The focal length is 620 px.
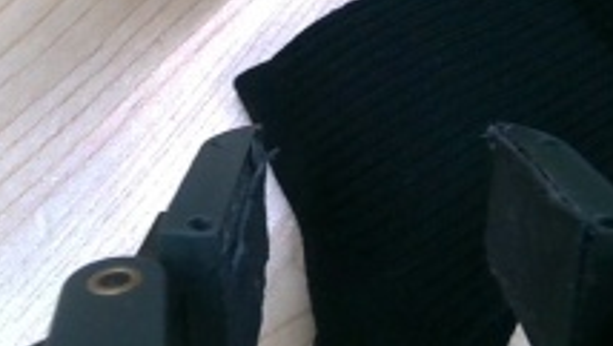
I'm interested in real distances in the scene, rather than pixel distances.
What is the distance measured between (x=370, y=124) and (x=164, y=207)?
55 mm

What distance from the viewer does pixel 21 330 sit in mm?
149

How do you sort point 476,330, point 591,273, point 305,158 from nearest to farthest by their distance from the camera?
point 591,273 < point 476,330 < point 305,158

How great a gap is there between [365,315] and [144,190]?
62mm

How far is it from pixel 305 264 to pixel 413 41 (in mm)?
60

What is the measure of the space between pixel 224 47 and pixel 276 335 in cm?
7.4

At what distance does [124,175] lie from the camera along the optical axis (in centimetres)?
15.5

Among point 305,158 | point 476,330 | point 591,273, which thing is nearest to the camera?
point 591,273

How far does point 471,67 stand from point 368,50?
2.5 centimetres

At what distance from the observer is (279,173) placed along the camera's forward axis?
0.147 m

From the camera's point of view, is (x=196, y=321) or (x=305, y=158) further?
(x=305, y=158)

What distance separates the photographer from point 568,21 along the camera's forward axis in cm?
15.3

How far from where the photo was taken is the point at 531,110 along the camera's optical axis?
144 mm

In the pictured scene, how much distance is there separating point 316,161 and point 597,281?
8.1 centimetres

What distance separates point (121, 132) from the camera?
157mm

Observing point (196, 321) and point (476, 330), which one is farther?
point (476, 330)

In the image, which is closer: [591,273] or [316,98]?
[591,273]

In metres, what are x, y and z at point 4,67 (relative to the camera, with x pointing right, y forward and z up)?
(-0.077, 0.158, 0.027)

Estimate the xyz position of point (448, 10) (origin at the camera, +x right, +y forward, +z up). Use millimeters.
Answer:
(36, 153, 41)

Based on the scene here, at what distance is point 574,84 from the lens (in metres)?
0.147

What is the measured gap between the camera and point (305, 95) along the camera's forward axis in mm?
144

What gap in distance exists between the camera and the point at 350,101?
0.474 ft

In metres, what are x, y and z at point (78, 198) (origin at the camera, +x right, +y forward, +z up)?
(-0.056, 0.154, -0.006)
